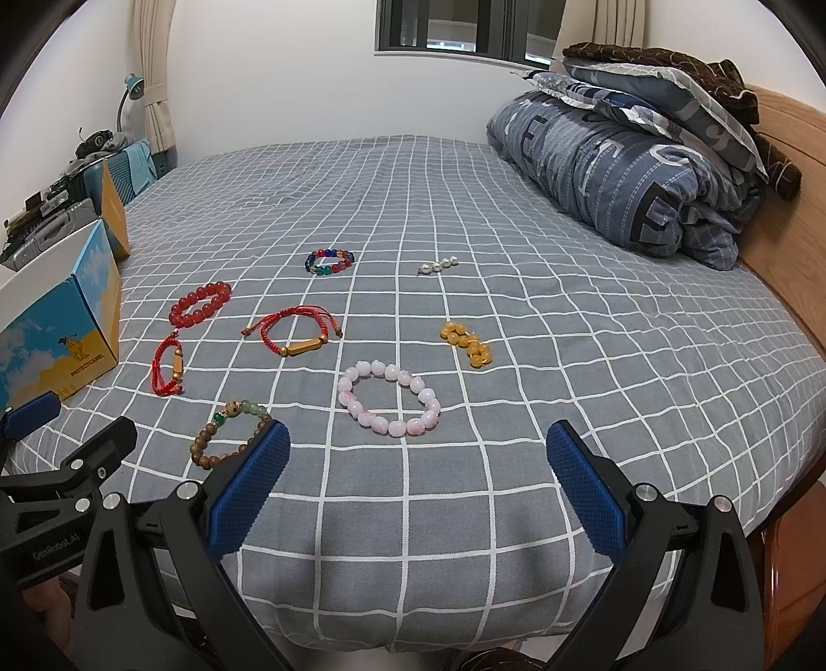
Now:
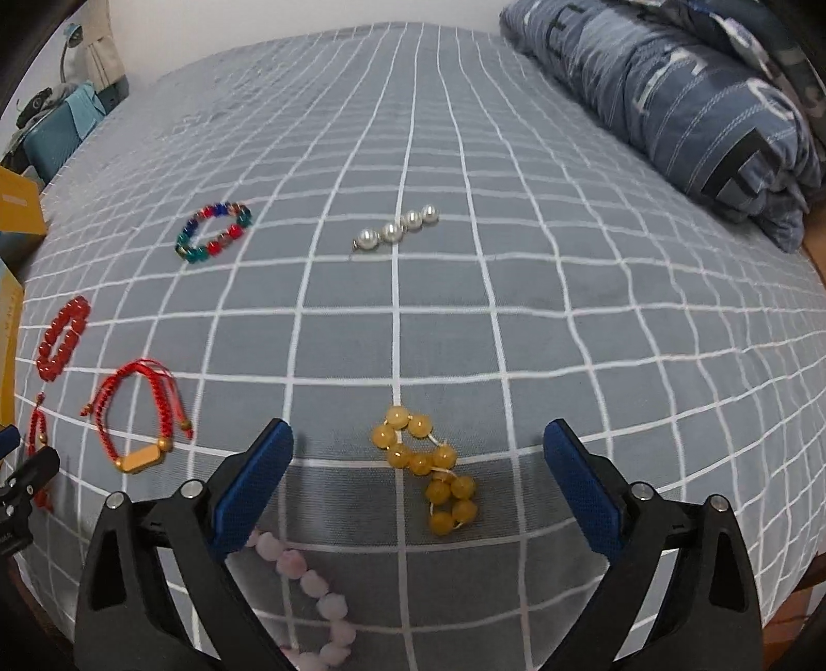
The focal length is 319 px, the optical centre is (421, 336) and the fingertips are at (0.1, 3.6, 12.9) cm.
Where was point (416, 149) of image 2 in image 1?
[439, 232]
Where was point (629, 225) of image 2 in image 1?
[566, 262]
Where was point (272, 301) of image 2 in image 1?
[381, 289]
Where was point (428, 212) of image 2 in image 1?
[453, 259]
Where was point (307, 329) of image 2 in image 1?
[402, 299]
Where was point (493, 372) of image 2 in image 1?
[491, 314]
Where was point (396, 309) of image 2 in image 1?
[444, 293]
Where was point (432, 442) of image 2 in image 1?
[468, 335]
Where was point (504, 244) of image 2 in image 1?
[492, 272]
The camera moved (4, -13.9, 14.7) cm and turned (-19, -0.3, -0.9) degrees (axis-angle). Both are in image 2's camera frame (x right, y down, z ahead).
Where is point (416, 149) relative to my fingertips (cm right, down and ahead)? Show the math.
Same point in image 1: (439, 232)
Lens distortion: too large to triangulate
Estimated depth ~ 25.9 cm
Right of the camera ~ -0.5 cm
Down from the camera ~ -17.3 cm
From the fingertips = (right, down, depth) - fingertips = (-0.5, -17.3, 25.9) - (0.1, 3.6, 12.9) = (-0.6, -20.9, 13.0) cm
Between the fingers? no
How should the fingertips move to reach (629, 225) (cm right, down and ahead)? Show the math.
Same point in image 1: (566, 262)
Lens distortion: too large to triangulate
Estimated depth ~ 20.3 cm
Right of the camera ~ 16.5 cm
Down from the camera ~ -8.8 cm
From the fingertips = (right, down, depth) - fingertips = (16.5, -8.8, 20.3) - (0.1, 3.6, 12.9) = (16.4, -12.4, 7.4) cm
Between the fingers? no
